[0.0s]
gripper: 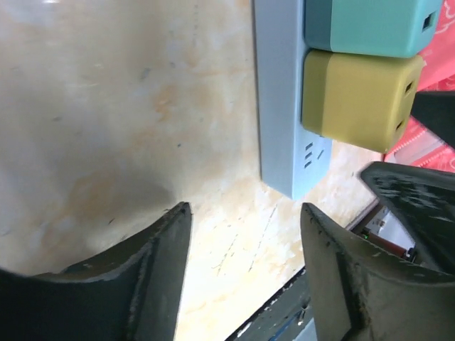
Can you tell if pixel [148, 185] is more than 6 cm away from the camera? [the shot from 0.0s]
yes
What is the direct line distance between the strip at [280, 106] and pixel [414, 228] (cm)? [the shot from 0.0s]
8.5 cm or so.
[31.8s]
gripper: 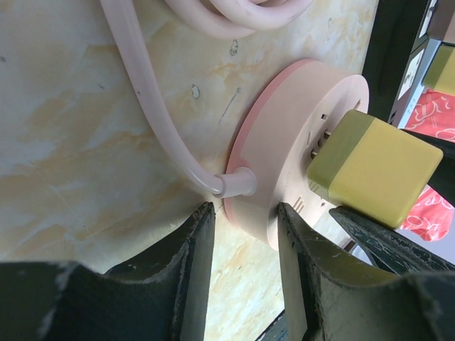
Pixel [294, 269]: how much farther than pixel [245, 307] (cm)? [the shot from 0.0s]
5.1 cm more distance.
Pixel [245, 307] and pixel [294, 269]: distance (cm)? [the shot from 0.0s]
Somewhere around 7.6 cm.
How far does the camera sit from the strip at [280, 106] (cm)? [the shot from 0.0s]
Roughly 15.9 cm from the viewpoint.
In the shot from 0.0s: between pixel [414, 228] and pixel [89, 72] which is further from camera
Pixel [414, 228].
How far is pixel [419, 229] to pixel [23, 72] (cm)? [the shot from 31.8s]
Looks like 61.1 cm.
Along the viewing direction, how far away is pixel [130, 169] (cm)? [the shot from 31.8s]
The camera is 10.7 cm from pixel [130, 169].
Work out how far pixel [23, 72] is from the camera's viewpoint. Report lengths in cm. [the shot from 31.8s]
Close to 7.2 cm.
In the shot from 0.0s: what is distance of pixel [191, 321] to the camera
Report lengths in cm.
I'd estimate 20.7 cm.
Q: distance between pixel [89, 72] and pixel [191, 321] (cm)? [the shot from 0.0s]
That's roughly 17.0 cm.
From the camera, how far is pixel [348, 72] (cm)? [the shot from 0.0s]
The camera is 12.5 cm from pixel [348, 72].
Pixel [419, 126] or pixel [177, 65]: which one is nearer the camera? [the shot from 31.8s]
Pixel [177, 65], by the look of it.
